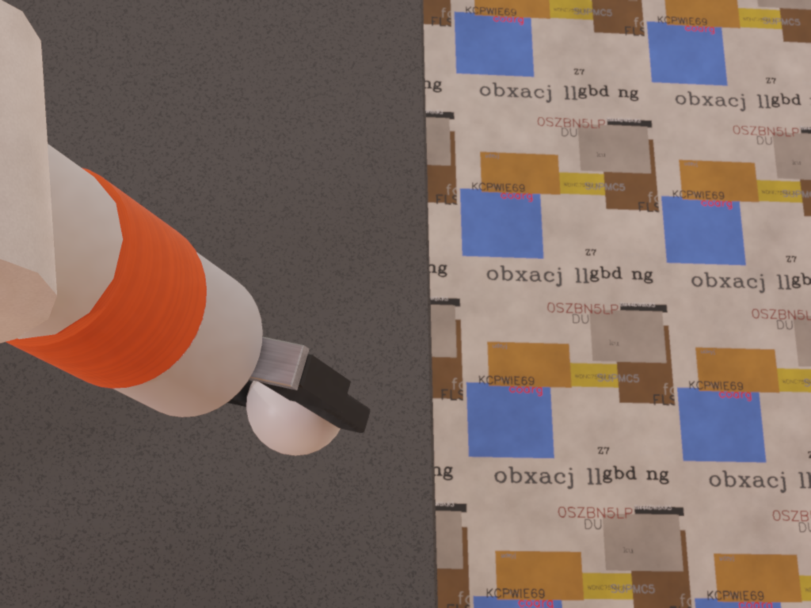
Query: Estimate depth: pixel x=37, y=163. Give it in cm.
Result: Somewhere near 47.4 cm.
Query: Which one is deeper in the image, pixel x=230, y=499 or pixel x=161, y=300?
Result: That would be pixel x=230, y=499.
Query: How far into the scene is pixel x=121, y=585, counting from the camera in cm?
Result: It's about 86.7 cm away.
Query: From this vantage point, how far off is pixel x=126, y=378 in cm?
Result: Looks like 57.7 cm.
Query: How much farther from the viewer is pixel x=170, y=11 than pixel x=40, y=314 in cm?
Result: 51.8 cm, approximately.
